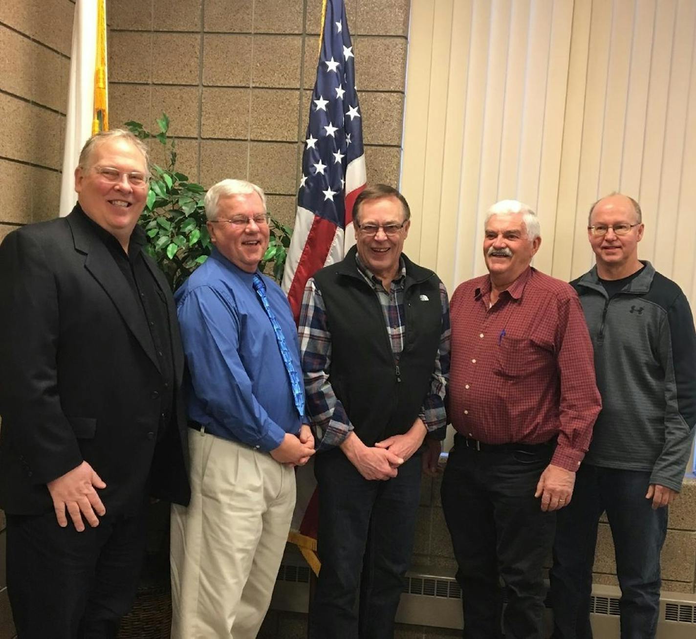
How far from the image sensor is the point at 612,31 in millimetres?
2814

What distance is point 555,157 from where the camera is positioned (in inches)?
113

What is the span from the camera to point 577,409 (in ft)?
7.16

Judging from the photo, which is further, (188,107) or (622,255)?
(188,107)

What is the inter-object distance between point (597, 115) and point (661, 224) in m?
0.52

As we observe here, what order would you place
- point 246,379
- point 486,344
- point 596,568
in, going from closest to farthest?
point 246,379
point 486,344
point 596,568

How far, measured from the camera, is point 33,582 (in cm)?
171

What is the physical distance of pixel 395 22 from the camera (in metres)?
2.81

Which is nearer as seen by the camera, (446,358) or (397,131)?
(446,358)

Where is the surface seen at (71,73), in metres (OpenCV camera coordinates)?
(-0.89, -0.79, 2.25)

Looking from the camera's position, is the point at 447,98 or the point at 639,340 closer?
the point at 639,340

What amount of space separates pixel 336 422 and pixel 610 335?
0.97 metres

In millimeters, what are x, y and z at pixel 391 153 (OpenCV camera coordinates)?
(178, -675, 2840)

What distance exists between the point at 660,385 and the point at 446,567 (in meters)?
1.17

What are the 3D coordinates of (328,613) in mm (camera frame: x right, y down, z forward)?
(-63, 936, 2223)

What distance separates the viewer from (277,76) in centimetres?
287

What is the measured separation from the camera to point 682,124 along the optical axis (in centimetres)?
280

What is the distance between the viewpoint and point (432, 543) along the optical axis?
2.88 m

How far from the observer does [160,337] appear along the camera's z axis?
1.86 meters

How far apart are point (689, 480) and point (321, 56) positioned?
2.15 m

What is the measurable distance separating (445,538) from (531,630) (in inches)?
25.4

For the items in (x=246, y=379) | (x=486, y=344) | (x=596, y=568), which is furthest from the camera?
(x=596, y=568)

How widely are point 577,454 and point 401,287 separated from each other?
2.52 ft
